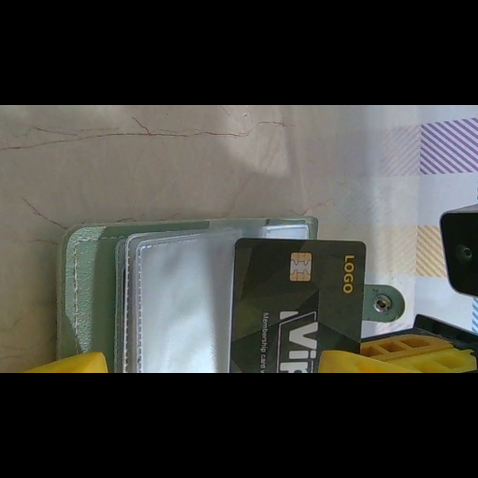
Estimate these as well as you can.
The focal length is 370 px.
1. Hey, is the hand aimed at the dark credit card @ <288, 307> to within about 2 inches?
yes
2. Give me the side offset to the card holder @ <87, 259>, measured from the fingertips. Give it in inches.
That's 1.2 inches to the left.
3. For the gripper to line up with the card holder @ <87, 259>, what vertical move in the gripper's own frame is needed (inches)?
Move 1.0 inches up.
